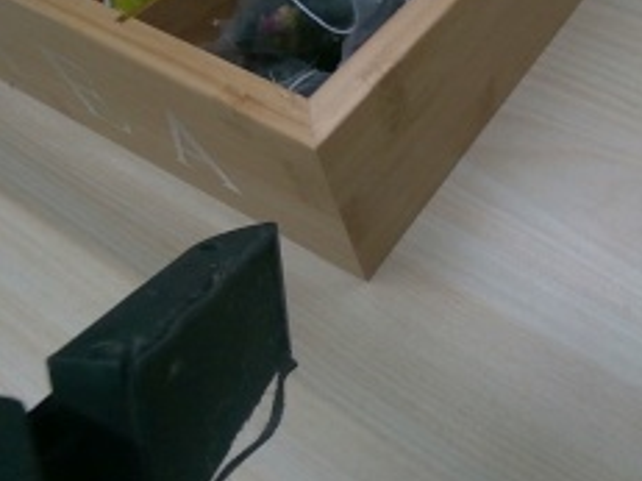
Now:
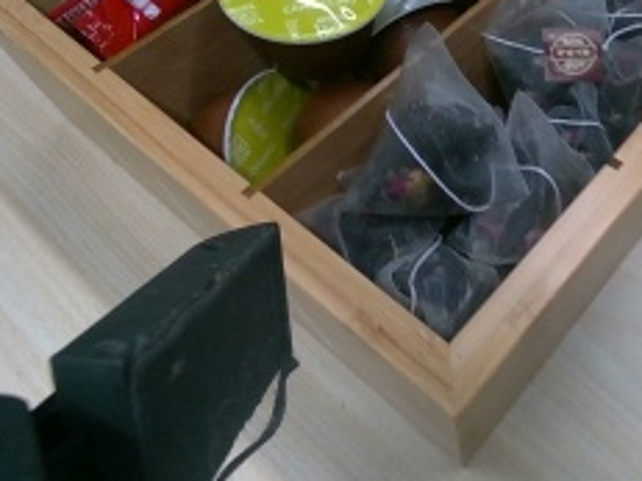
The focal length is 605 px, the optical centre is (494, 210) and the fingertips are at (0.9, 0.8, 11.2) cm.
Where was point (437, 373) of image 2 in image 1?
[298, 120]
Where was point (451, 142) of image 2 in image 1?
out of view
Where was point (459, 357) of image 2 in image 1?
[317, 106]
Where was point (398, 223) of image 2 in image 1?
[275, 63]
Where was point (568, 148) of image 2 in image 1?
out of view
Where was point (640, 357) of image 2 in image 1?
[526, 177]
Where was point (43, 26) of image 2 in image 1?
out of view
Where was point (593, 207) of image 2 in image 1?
out of view
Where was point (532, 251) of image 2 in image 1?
[380, 30]
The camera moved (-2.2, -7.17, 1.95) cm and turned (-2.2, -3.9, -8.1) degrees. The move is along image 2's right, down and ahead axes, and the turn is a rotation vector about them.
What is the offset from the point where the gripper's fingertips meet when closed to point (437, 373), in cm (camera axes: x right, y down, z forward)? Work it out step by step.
In image 1: (298, 120)
Lens distortion: small
Without the rotation = (298, 120) rotated by (2.2, 3.9, 8.1) degrees = (357, 74)
Disparity in y = 74 - 373 = -299 px
Pixels from centre = 74 - 210 = -136 px
Depth = (focal length * move down - pixels from centre * move ahead) / disparity = (605 * (-7.17) - (-136) * 1.95) / (-299) = (-4337.85 - (-265.2)) / (-299) = -4072.65 / (-299) = 13.6 cm
Right of the camera = (x - centre x) * depth / focal length = (437 - 494) * 13.6 / 605 = -1.3 cm
Down from the camera = (y - centre y) * depth / focal length = (373 - 210) * 13.6 / 605 = 3.7 cm
Offset = (right, down, depth) - fingertips = (-1.3, 3.7, 13.6) - (0.9, 0.8, 11.2) = (-2.2, 2.9, 2.4) cm
Between the fingers? no
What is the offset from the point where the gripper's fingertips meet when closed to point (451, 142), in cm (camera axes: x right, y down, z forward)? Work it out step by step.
In image 1: out of view, so can't triangulate
Depth by eye: about 17.5 cm
Right of the camera = (x - centre x) * depth / focal length = (451 - 494) * 17.5 / 605 = -1.2 cm
Down from the camera = (y - centre y) * depth / focal length = (142 - 210) * 17.5 / 605 = -2.0 cm
Offset = (right, down, depth) - fingertips = (-1.2, -2.0, 17.5) - (0.9, 0.8, 11.2) = (-2.1, -2.8, 6.3) cm
Between the fingers? no
